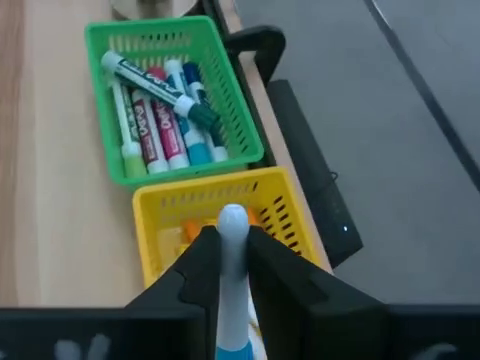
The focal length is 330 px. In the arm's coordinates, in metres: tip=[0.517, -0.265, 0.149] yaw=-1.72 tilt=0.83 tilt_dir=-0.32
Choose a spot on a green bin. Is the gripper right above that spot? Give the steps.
Green bin: at (170, 100)
Spot straight below the gripper: (232, 237)
Gap right in the picture ~ -0.017 m
Gap up in the picture ~ 0.153 m
Picture right, in the arm's axes = (cos(yaw), sin(yaw)) = (cos(-1.72), sin(-1.72)) = (-0.149, -0.989)
Picture up, in the arm's axes = (-sin(yaw), cos(yaw)) = (0.989, -0.149)
Move = gap right * picture right + gap up * picture up = -0.017 * (-0.149, -0.989) + 0.153 * (0.989, -0.149) = (0.154, -0.006) m
New position = tip + move = (0.517, -0.265) + (0.154, -0.006) = (0.671, -0.271) m
Length of the move = sqrt(0.154**2 + (-0.006)**2) = 0.154 m
Lined up (within 0.02 m)? 0.154 >= 0.02, so no
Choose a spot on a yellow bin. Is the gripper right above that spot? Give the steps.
Yellow bin: at (210, 205)
Spot straight below the gripper: (232, 237)
Gap right in the picture ~ 0.020 m, after correcting for the viewing angle (in raw pixels, the point is left of the landing spot)
Gap up in the picture ~ 0.066 m
Picture right, in the arm's axes = (cos(yaw), sin(yaw)) = (cos(-1.72), sin(-1.72)) = (-0.149, -0.989)
Picture up, in the arm's axes = (-sin(yaw), cos(yaw)) = (0.989, -0.149)
Move = gap right * picture right + gap up * picture up = 0.020 * (-0.149, -0.989) + 0.066 * (0.989, -0.149) = (0.062, -0.030) m
New position = tip + move = (0.517, -0.265) + (0.062, -0.030) = (0.579, -0.295) m
Length of the move = sqrt(0.062**2 + (-0.030)**2) = 0.069 m
Lined up (within 0.02 m)? 0.069 >= 0.02, so no
